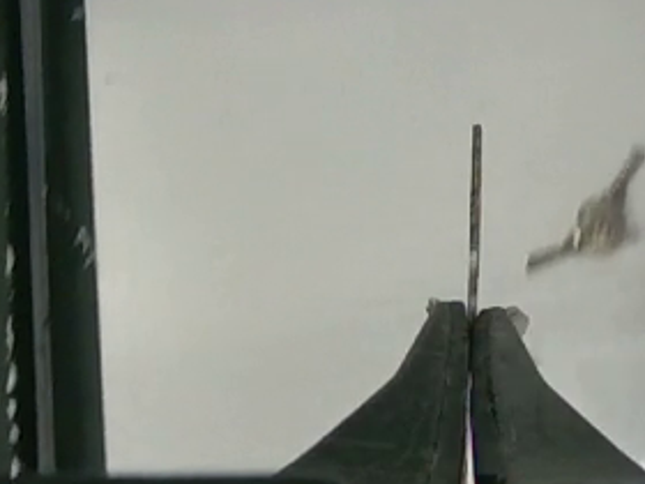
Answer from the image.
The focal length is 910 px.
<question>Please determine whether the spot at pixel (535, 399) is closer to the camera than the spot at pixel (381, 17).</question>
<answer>Yes.</answer>
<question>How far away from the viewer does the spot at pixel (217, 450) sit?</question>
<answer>13.7 inches.</answer>
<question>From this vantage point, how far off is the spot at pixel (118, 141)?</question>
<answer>15.6 inches.</answer>
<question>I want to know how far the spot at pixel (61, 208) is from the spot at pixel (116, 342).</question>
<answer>2.8 inches.</answer>
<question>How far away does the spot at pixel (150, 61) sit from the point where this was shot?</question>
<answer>15.5 inches.</answer>
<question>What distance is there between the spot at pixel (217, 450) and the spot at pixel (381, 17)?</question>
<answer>6.8 inches.</answer>
